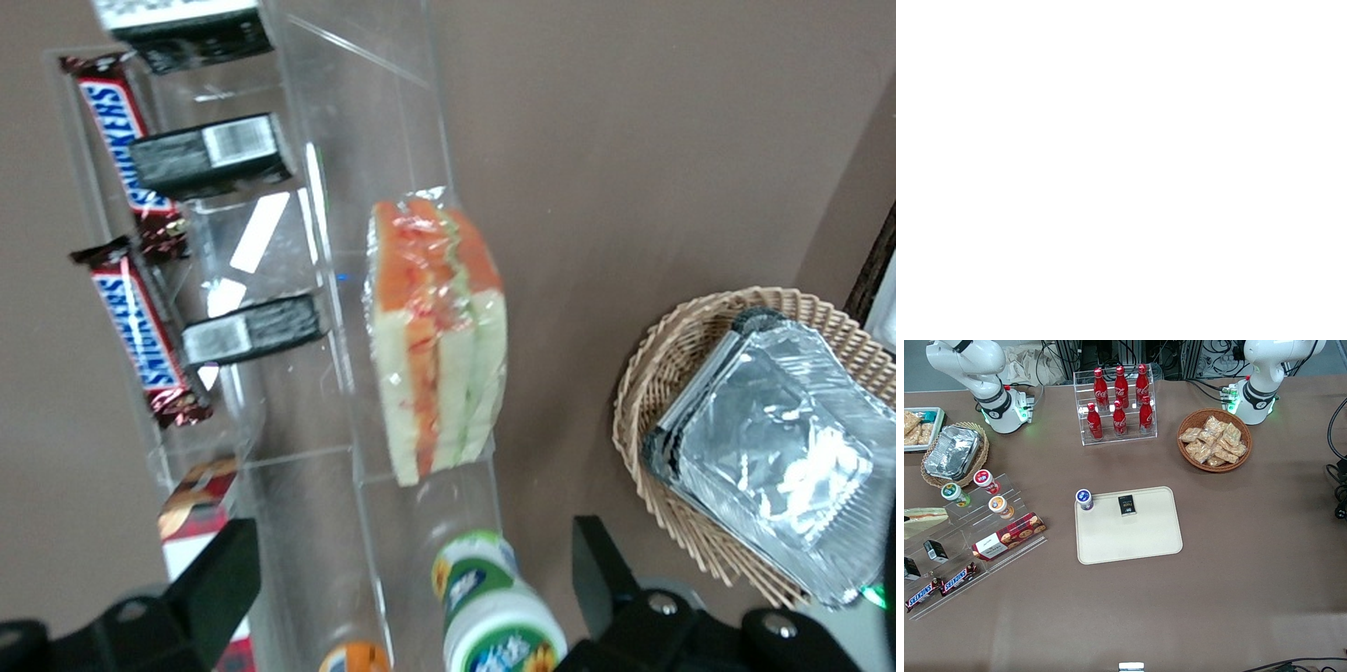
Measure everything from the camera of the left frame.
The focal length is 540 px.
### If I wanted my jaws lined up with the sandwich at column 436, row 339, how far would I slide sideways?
0.003 m right

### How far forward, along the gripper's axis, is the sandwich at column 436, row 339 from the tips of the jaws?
0.052 m

